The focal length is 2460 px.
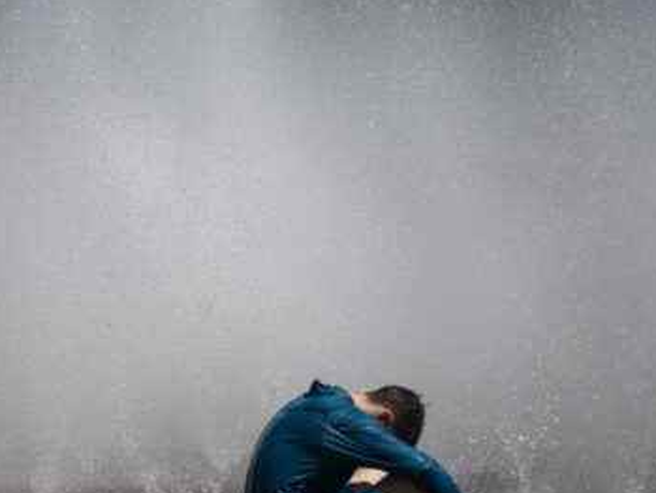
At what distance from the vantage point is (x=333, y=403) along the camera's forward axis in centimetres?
817

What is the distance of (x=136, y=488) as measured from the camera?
11575 millimetres

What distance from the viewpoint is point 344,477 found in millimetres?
8230

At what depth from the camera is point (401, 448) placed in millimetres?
8068

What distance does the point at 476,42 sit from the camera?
3210 cm

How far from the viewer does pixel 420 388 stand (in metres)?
15.7

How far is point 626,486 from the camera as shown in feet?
39.5

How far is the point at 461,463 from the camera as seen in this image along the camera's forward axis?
501 inches
